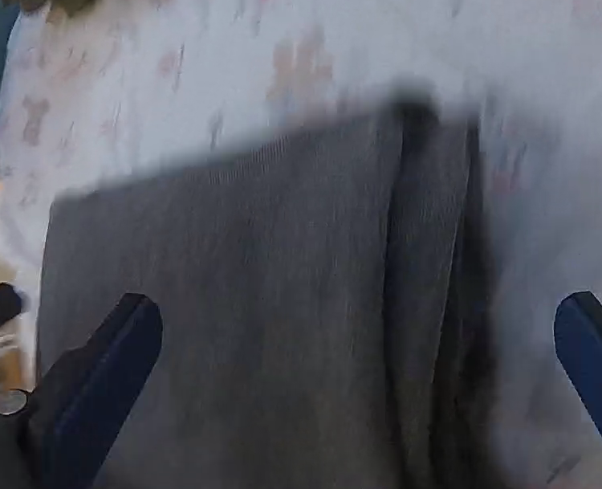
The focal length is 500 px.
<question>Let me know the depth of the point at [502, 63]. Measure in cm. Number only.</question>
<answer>16.3</answer>
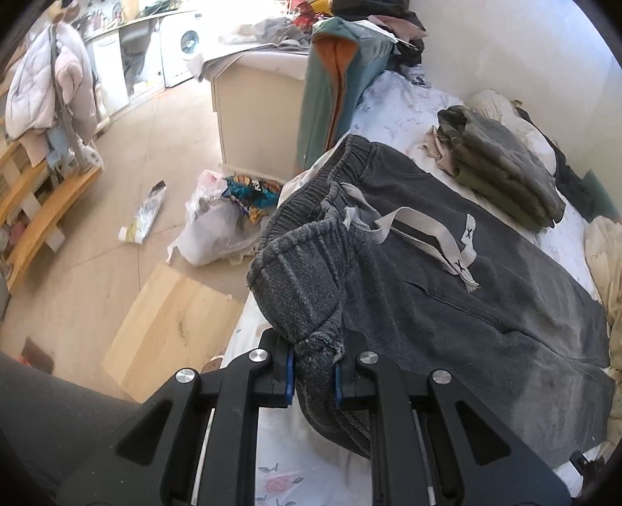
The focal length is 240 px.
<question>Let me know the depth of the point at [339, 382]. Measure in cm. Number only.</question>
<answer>7.1</answer>
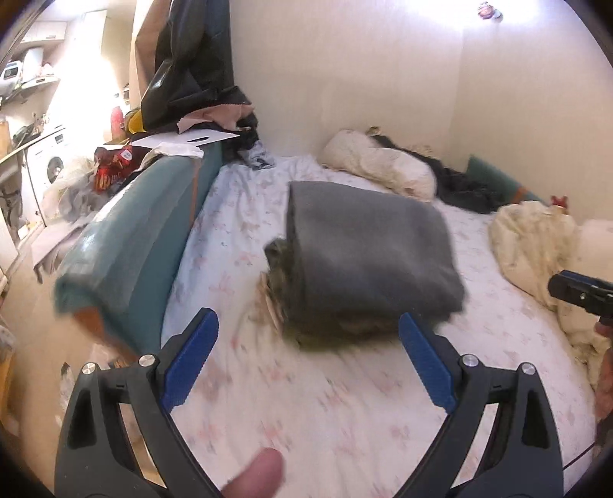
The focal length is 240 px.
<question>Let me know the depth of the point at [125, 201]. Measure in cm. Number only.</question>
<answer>27.5</answer>
